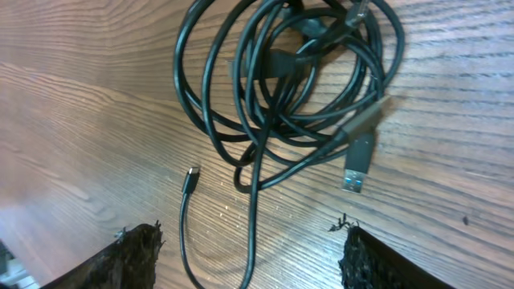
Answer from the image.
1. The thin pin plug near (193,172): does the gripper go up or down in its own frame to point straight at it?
down
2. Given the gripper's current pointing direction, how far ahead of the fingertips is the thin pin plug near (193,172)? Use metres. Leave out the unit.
0.145
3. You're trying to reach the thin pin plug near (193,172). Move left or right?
left
